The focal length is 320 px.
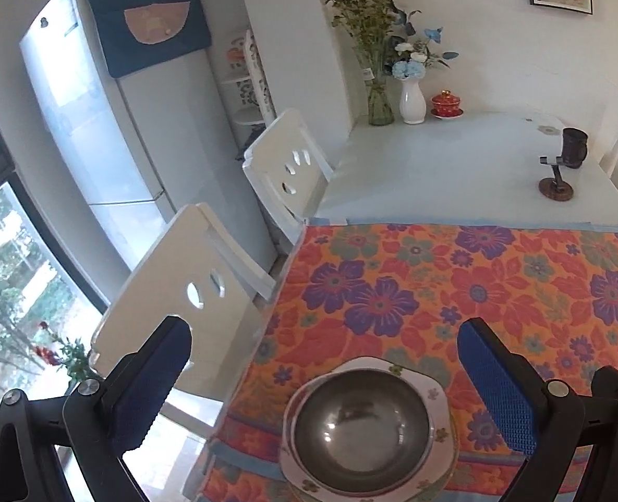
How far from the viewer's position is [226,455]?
0.345 metres

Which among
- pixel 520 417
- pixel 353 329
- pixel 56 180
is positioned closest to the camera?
pixel 520 417

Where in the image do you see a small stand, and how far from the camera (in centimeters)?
[556, 181], 55.5 centimeters

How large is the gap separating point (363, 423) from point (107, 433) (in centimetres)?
25.7

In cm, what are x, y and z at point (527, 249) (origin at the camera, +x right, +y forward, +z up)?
(38.4, 47.2, -0.5)

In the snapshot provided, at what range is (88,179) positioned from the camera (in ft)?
3.331

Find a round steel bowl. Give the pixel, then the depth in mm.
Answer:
[360, 431], 262 mm

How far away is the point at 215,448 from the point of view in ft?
1.157

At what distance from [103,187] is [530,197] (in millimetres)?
1344

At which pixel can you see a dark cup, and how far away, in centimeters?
(573,148), 57.5 centimeters

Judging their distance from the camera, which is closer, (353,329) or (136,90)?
(353,329)

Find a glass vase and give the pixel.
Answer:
(379, 103)

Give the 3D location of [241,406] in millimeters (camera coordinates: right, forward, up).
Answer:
(-93, 397, -215)

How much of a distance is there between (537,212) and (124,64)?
3.760 feet

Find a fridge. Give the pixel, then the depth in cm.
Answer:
(116,129), 78.9 cm

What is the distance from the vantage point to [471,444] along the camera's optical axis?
11.36 inches

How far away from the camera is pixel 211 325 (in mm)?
541

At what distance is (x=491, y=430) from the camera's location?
29.1 cm

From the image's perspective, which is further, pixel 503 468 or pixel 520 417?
pixel 503 468

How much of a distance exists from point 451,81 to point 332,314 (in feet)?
3.022

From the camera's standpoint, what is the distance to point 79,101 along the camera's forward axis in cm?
74.9

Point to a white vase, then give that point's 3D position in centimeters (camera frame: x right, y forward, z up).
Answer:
(411,100), at (33.8, 93.6, 49.2)

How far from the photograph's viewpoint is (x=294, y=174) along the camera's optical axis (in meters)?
0.832
